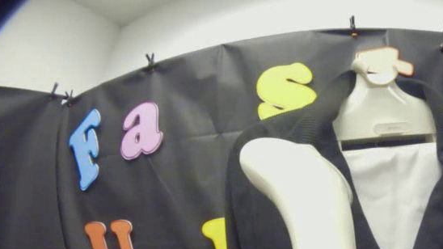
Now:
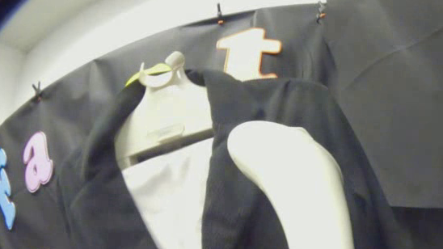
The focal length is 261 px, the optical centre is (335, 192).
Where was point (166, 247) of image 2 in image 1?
[375, 231]
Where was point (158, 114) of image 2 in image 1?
[379, 109]
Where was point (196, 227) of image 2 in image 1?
[414, 217]
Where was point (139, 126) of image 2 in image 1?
[355, 116]
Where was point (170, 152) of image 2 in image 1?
[387, 146]
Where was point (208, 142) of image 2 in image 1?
[431, 146]
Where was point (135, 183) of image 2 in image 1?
[358, 166]
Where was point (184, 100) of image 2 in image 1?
[404, 103]
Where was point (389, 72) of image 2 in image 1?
out of view
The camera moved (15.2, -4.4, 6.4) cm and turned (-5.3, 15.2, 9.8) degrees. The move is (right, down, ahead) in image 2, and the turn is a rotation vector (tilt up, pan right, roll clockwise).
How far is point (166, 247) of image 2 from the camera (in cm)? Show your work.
In image 1: (375, 231)
Lens distortion: too large to triangulate
Depth by eye: about 22.5 cm
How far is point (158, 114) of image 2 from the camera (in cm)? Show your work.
In image 1: (379, 109)
Lens distortion: too large to triangulate
Depth by eye: about 23.5 cm
